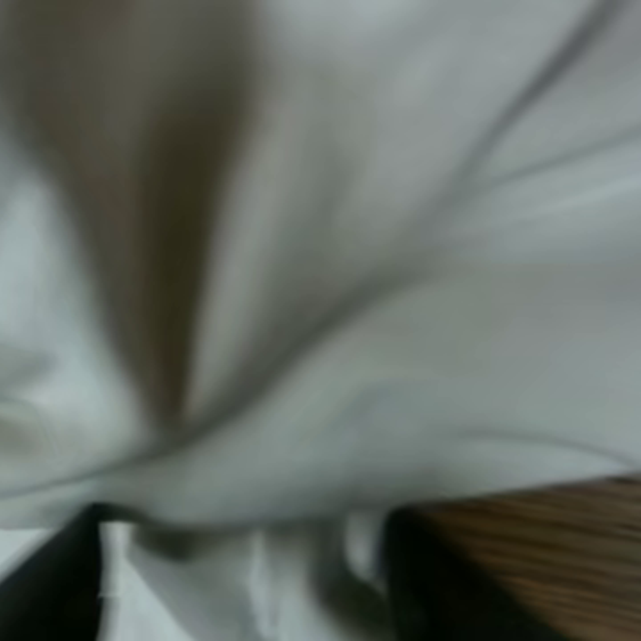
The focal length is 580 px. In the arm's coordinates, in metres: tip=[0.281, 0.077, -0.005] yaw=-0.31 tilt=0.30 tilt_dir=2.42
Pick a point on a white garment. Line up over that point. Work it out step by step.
White garment: pixel (454, 212)
Going straight down, the gripper lands at: (257, 530)
Gap right in the picture ≈ 0.025 m
Gap up in the picture ≈ 0.053 m
Picture right, in the arm's axes = (cos(yaw), sin(yaw)) = (cos(-0.31), sin(-0.31)) = (0.952, -0.305)
Picture up, in the arm's axes = (-sin(yaw), cos(yaw)) = (0.305, 0.952)
Move = gap right * picture right + gap up * picture up = 0.025 * (0.952, -0.305) + 0.053 * (0.305, 0.952) = (0.040, 0.043) m
Target = tip + move = (0.281, 0.077) + (0.040, 0.043) = (0.321, 0.120) m
Length of the move = sqrt(0.040^2 + 0.043^2) = 0.059 m
Lined up before the move (within 0.02 m)? 0.059 >= 0.02, so no
